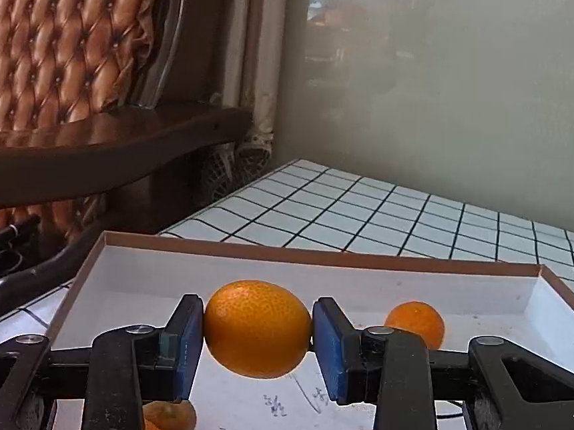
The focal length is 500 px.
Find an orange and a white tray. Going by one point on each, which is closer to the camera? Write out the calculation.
Orange: pixel (257, 328), depth ≈ 13.8 cm
White tray: pixel (131, 280), depth ≈ 32.7 cm
Comparison: 13.8 < 32.7
Answer: orange
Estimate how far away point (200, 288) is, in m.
0.333
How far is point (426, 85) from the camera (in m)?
0.635
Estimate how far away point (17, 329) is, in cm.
28.1
